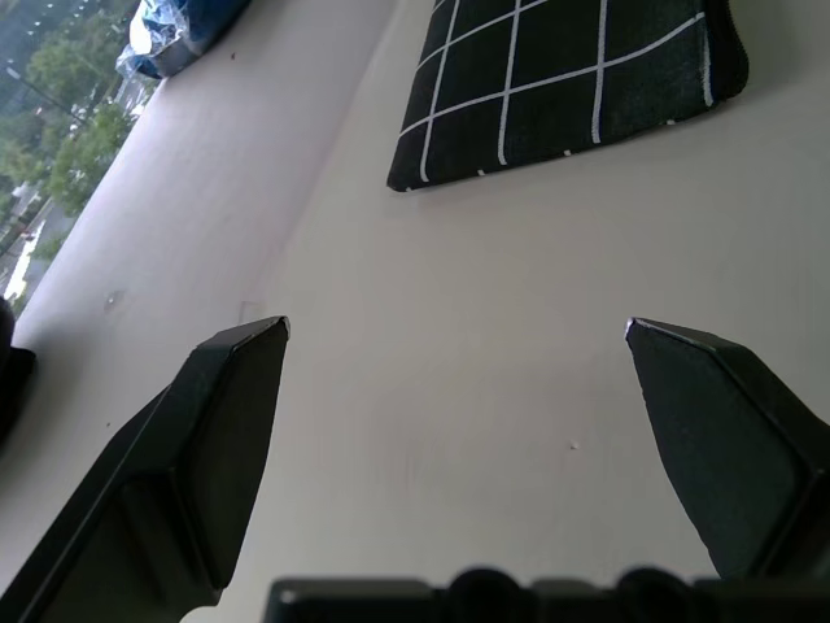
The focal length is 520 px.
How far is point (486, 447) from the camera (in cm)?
15.5
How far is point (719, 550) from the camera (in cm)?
7.5
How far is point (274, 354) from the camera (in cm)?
9.9
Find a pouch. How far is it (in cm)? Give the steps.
Position in the image: (571, 78)
Endpoints: (408, 99), (732, 24)
Apparent size = sqrt((732 - 408)^2 + (99 - 24)^2) = 333 px
Physical size: about 13.0 cm
Distance = focal length * physical size / apparent size = 520 * 13.0 / 333 = 20.3 cm
